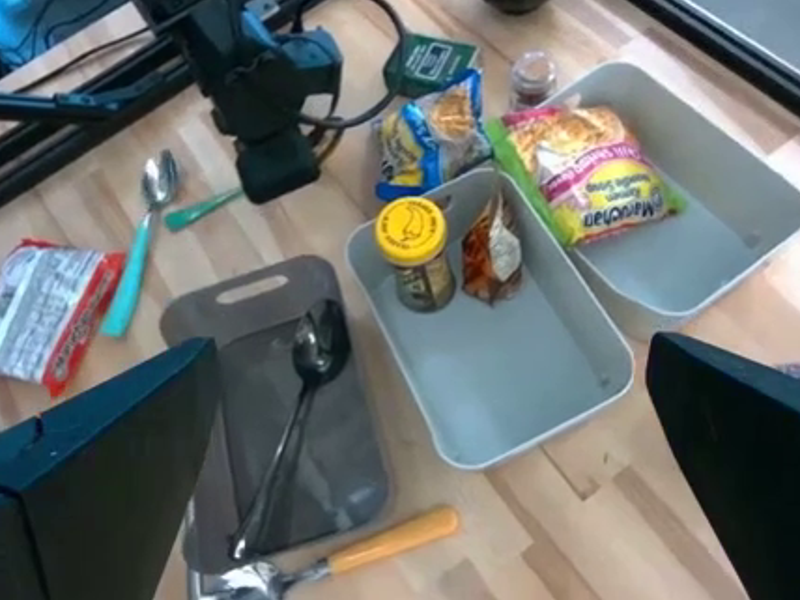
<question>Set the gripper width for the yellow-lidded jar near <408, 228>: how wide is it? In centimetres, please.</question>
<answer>approx. 3.9 centimetres</answer>
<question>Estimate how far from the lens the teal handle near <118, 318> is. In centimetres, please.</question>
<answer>approx. 54.8 centimetres</answer>
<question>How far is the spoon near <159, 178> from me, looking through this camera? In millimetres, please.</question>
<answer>approx. 613 millimetres</answer>
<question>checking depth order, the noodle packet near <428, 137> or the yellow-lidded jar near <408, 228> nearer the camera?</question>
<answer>the yellow-lidded jar</answer>
